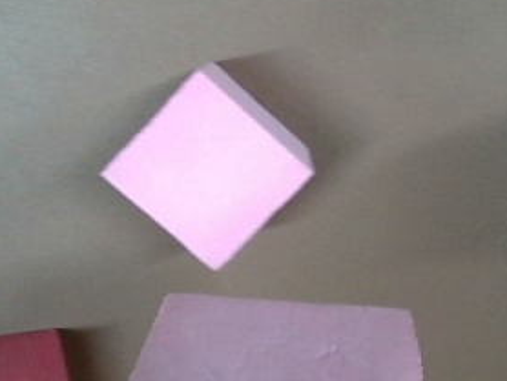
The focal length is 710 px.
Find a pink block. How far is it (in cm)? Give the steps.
Pixel: (212, 168)
Endpoints: (155, 116), (266, 218)
Apparent size = sqrt((266 - 155)^2 + (218 - 116)^2) = 151 px
Physical size ≈ 6.1 cm
Distance from the camera = focal length * physical size / apparent size = 710 * 6.1 / 151 = 28.7 cm
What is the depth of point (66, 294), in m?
0.361
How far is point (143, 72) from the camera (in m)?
0.335
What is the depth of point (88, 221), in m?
0.352
